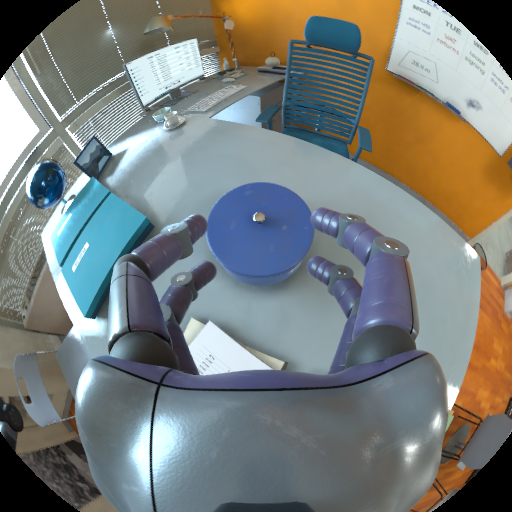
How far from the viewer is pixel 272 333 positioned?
1.123ft

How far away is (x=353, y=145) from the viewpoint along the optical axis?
1.34 m

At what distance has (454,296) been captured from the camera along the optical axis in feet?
1.05

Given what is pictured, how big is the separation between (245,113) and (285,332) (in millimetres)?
1470

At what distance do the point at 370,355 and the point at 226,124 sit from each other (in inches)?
31.81

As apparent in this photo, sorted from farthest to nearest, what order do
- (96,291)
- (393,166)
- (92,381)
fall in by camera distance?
(393,166), (96,291), (92,381)

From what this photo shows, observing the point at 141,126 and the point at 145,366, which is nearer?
the point at 145,366

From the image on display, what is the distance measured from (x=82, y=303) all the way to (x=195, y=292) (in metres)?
0.46

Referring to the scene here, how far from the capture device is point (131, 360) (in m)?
0.04

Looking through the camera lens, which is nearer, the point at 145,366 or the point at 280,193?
the point at 145,366

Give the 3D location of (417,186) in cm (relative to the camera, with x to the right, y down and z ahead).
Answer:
(151.0, -65.0, 120.3)

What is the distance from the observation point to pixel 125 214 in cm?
42.0

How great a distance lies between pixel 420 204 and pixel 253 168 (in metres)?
0.56

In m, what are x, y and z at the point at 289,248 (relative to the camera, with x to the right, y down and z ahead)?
(0.056, -0.013, 0.309)

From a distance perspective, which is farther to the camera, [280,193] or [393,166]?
[393,166]

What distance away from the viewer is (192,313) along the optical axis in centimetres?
36.4

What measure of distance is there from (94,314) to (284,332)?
49.2 cm

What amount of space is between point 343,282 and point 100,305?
551 mm

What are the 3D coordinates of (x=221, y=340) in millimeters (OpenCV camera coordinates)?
(-64, 158, 321)

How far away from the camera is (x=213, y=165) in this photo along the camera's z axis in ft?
1.70

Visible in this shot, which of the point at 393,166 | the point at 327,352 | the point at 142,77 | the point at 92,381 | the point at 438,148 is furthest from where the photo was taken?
the point at 393,166

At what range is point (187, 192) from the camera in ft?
1.58

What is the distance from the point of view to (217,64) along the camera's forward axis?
108.2 centimetres
